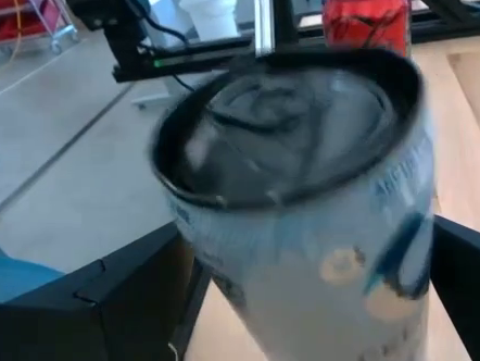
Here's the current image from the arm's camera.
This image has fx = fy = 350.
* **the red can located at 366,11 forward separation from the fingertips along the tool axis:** 167 mm
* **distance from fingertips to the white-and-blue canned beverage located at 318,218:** 48 mm
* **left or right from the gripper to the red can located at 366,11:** right
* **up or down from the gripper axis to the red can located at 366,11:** up
